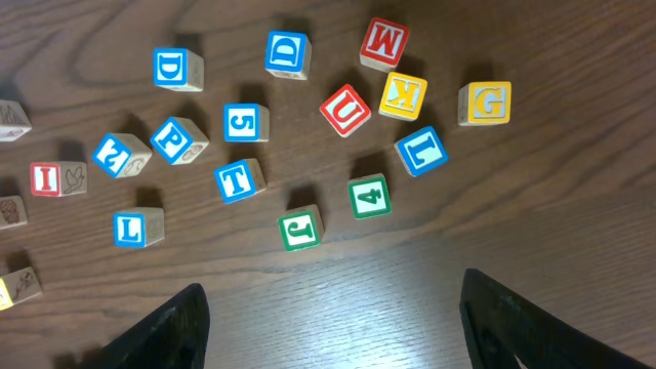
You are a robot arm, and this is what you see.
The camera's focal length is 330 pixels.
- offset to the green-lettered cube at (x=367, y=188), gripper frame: 3 cm to the right, 4 cm down, 17 cm forward.
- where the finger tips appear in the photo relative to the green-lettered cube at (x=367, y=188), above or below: Below.
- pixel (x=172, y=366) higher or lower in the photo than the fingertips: Lower.
